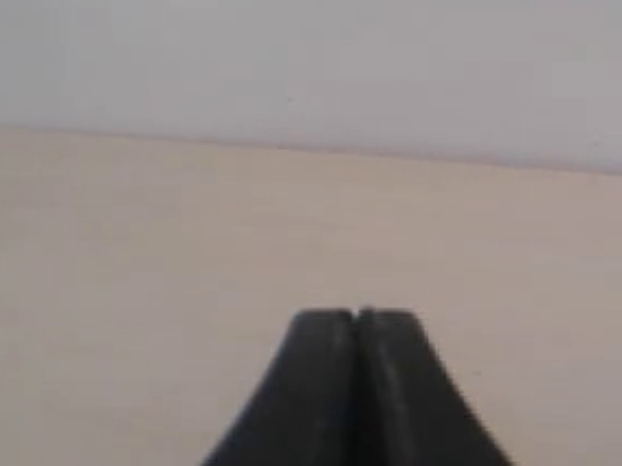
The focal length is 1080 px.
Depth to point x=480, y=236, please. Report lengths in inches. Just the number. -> 24.9
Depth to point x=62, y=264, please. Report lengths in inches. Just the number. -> 23.0
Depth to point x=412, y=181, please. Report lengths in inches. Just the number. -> 27.2
